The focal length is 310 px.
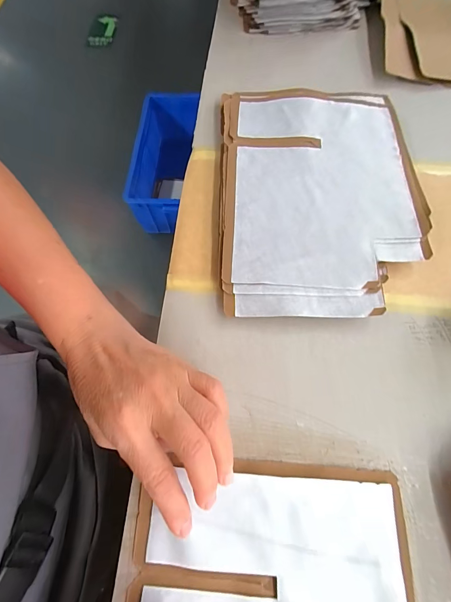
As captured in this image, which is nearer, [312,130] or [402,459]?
[402,459]

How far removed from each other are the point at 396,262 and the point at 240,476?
23.4 centimetres

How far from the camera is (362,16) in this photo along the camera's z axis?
17.36 inches

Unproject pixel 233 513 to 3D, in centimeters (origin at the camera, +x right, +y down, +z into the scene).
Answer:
(0.6, 15.6, 23.0)

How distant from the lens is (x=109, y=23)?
159.1cm

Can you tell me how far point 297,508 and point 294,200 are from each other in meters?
0.268

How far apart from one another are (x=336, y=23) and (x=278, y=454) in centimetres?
55.2

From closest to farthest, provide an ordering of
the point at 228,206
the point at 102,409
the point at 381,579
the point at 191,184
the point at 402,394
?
the point at 102,409
the point at 381,579
the point at 402,394
the point at 228,206
the point at 191,184

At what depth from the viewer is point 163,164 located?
1372mm

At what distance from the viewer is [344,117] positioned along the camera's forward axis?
1.173 ft

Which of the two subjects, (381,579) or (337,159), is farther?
(337,159)

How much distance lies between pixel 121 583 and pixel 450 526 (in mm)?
238

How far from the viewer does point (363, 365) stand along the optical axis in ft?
0.899

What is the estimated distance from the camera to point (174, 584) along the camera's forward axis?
215 millimetres

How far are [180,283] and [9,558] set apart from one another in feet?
0.752

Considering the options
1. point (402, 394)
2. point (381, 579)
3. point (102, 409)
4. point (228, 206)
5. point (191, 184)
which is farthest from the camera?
point (191, 184)

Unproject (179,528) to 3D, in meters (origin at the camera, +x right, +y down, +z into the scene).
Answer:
(-0.029, 0.144, 0.197)

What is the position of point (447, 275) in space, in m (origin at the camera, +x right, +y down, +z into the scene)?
(0.212, -0.025, 0.299)

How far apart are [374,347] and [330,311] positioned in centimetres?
5.1

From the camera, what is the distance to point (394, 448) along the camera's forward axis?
0.248 m

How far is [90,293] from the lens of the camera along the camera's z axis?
0.809 ft

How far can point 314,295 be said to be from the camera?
0.283m

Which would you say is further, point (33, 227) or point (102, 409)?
point (33, 227)
